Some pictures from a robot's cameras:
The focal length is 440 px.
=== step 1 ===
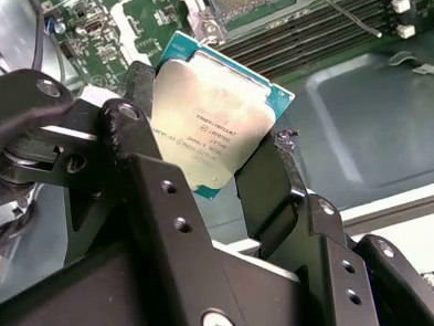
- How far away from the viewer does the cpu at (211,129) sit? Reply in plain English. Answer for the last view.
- Its depth is about 5.8 inches.
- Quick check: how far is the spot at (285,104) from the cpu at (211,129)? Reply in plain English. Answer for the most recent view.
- I get 1.0 inches.
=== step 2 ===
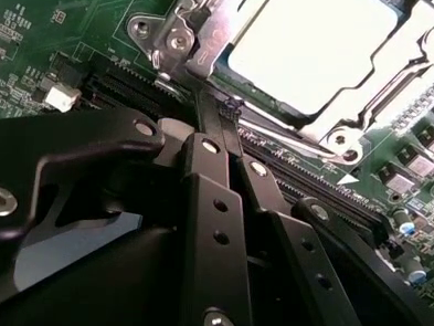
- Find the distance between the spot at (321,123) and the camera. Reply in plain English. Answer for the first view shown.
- 11.7 inches or so.
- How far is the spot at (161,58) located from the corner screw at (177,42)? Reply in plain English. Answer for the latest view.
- 0.3 inches or so.
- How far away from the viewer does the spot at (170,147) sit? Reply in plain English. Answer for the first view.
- Estimated at 6.0 inches.
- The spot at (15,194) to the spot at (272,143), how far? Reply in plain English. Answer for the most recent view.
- Around 4.6 inches.
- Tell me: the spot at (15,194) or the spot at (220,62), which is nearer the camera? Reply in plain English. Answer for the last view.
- That's the spot at (15,194).
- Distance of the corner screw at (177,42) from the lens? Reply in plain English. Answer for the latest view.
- Estimated at 5.6 inches.
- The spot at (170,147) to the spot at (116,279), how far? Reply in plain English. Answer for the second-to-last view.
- Somewhere around 3.4 inches.
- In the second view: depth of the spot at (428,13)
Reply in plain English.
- That's 5.5 inches.
